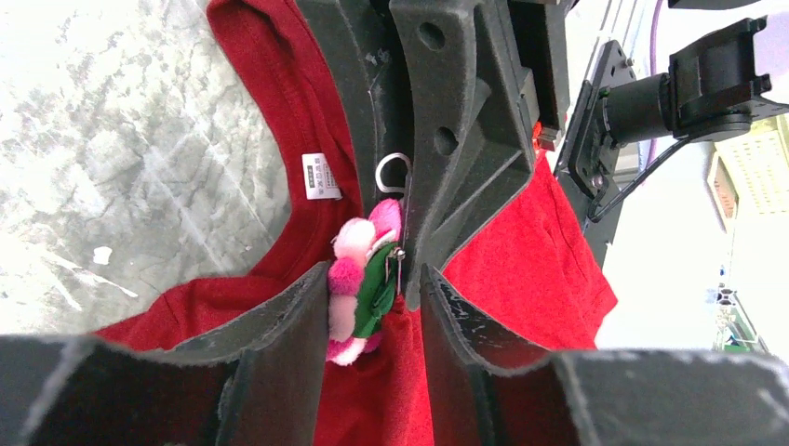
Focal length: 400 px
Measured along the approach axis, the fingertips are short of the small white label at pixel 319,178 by eight centimetres.
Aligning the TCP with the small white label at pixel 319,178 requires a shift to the left.
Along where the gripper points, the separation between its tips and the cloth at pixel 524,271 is ten centimetres.
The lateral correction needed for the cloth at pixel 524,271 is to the right.
